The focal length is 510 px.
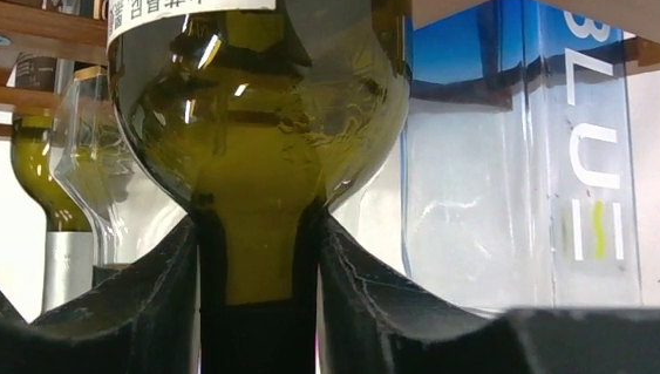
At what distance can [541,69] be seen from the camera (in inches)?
6.45

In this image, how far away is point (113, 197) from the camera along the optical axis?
0.192 metres

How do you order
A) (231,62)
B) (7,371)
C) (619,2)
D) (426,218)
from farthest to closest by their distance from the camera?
(426,218)
(619,2)
(231,62)
(7,371)

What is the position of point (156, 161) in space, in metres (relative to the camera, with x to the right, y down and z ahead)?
(-0.037, -0.006, 0.106)

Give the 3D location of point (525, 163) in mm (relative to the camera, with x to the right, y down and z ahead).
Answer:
(60, -8, 167)

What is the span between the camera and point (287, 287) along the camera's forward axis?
0.113 metres

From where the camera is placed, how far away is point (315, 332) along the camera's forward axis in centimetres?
12.1

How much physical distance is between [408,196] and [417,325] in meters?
0.131

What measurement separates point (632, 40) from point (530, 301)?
0.350ft

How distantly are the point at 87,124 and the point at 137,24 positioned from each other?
9.9 cm

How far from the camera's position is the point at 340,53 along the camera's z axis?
0.103m

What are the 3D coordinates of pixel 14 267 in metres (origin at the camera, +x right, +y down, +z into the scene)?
(-0.252, 0.065, 0.378)

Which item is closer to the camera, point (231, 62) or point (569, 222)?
point (231, 62)

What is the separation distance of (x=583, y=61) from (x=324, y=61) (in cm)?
11.2

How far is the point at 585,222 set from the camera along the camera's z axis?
0.169 m

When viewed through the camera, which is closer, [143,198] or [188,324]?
[188,324]

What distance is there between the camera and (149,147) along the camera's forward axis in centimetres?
10.4

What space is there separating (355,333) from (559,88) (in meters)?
0.120

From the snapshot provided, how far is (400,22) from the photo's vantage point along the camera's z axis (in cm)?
11.7

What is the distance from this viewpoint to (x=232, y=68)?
0.095 metres

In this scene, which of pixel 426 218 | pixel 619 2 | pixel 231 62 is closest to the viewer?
pixel 231 62

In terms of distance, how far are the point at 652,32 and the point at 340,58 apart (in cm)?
9.4

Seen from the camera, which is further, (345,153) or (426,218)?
(426,218)
